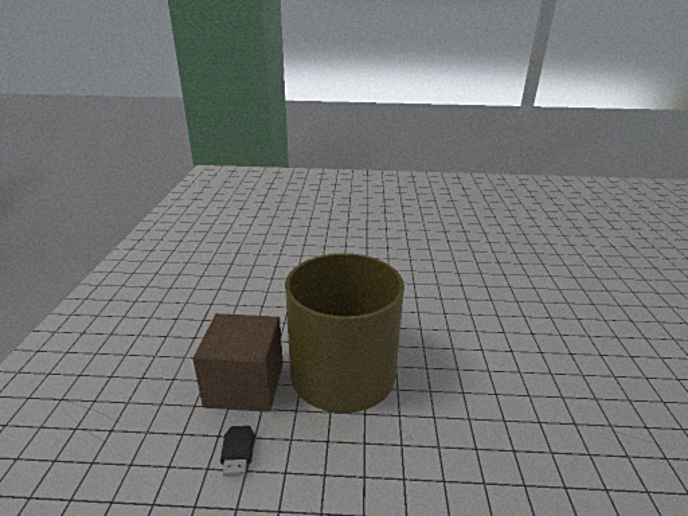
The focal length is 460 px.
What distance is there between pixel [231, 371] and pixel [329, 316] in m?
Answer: 0.083 metres
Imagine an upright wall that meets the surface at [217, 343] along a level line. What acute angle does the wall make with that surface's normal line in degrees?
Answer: 0°
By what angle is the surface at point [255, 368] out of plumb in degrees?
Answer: 1°
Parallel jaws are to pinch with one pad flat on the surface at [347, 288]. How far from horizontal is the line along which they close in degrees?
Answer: 0°
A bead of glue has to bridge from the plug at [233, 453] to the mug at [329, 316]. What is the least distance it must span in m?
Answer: 0.045 metres
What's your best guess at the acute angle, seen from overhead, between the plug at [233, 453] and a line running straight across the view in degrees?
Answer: 86°
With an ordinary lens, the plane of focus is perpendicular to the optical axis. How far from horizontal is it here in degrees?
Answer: 60°
